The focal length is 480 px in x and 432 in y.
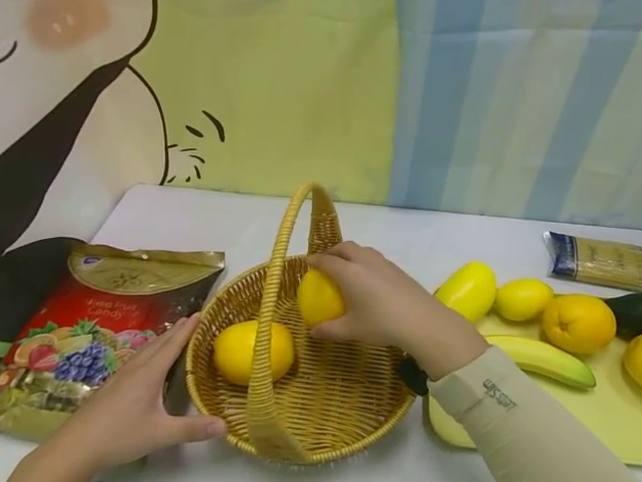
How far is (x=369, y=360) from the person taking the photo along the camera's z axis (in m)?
0.574

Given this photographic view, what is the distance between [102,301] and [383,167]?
0.416 m

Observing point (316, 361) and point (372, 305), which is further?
point (316, 361)

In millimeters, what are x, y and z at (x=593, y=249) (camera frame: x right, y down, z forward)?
(385, 13, 652)

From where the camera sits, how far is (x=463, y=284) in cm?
59.2

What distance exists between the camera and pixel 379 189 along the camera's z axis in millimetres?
742

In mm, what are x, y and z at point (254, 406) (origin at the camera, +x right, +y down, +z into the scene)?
(-44, 123, 336)

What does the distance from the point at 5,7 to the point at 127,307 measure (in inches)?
14.96

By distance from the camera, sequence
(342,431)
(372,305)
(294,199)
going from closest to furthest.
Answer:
(294,199) → (372,305) → (342,431)

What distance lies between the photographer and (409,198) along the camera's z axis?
728mm

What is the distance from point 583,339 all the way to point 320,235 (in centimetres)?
32.1

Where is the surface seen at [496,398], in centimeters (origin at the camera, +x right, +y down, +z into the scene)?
(13.4, 13.3, 36.5)

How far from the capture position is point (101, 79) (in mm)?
633

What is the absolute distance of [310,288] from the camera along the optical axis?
20.00 inches

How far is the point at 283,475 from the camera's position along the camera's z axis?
507 mm

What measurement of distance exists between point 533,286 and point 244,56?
0.481m

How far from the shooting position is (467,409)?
0.380m

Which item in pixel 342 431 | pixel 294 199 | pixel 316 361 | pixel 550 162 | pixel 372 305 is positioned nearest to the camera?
pixel 294 199

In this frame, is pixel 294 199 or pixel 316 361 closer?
pixel 294 199

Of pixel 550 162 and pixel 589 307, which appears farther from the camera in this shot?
pixel 550 162

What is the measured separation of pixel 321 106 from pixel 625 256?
48.0cm

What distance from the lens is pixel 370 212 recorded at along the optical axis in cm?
78.5

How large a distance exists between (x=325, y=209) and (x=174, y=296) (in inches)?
9.79
